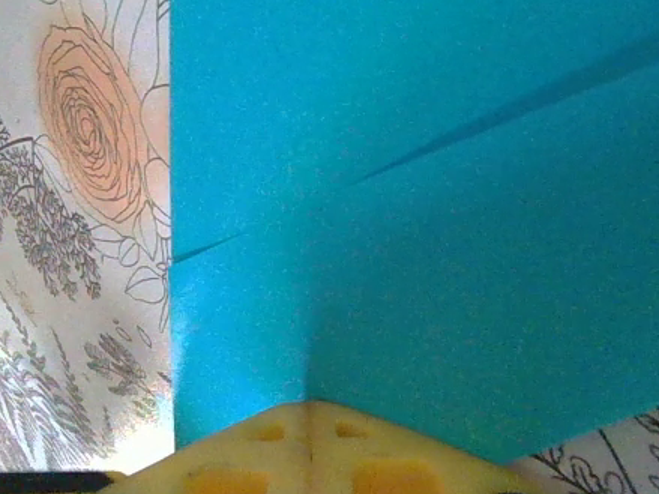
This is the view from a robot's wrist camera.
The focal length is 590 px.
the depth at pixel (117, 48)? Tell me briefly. About 9.4 centimetres.
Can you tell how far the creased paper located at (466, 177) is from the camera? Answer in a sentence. It's about 6.1 centimetres away.
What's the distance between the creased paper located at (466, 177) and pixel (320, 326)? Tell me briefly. ~3.3 centimetres
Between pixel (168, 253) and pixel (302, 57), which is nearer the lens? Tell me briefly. Should be pixel (302, 57).
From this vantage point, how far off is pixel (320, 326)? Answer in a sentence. I'd say 8.3 centimetres.
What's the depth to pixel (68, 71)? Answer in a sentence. It's about 10.8 centimetres away.
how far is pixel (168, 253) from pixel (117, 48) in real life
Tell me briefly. About 3.7 centimetres.
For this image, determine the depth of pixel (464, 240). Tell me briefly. Close to 6.4 centimetres.
